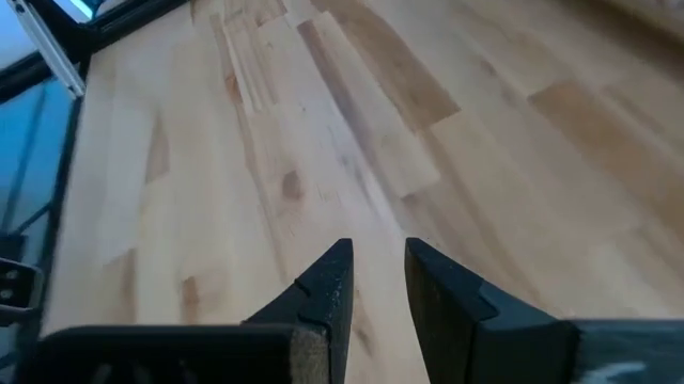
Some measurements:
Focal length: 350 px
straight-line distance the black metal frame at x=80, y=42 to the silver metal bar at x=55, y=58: 6.7 centimetres
